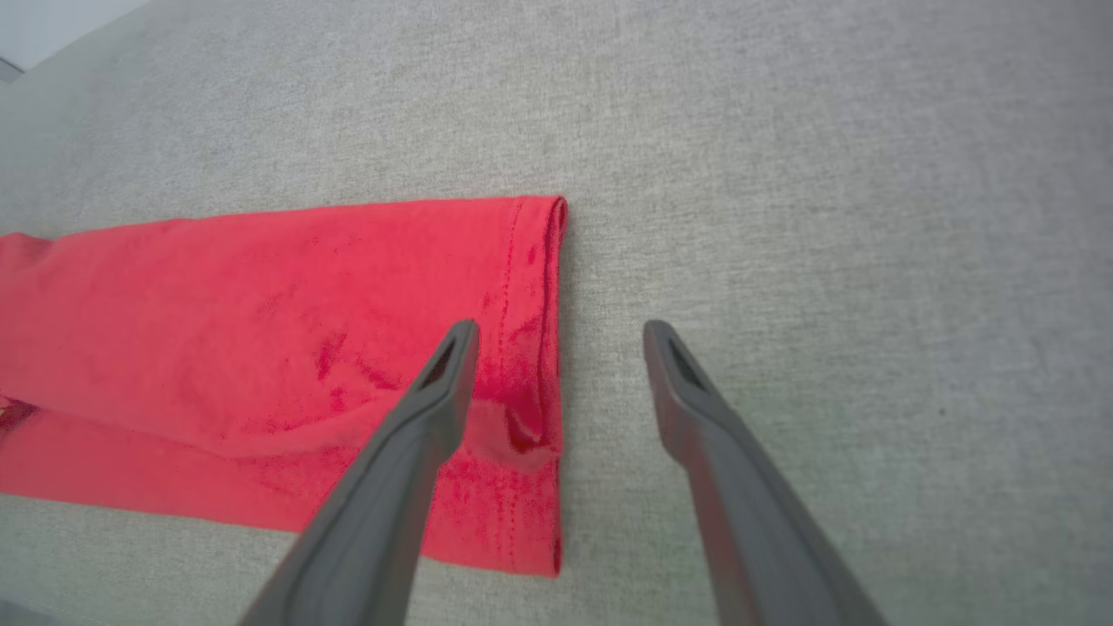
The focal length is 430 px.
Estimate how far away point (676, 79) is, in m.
0.16
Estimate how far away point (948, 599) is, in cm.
10.6
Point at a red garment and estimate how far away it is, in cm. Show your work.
Location: (218, 340)
Endpoints: (278, 529), (283, 212)
Size in the image = sqrt((283 - 278)**2 + (529 - 212)**2) = 317 px
Real size ~ 12.9 cm
Depth = focal length * real size / size in the image = 430 * 12.9 / 317 = 17.5 cm
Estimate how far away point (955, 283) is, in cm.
12.4
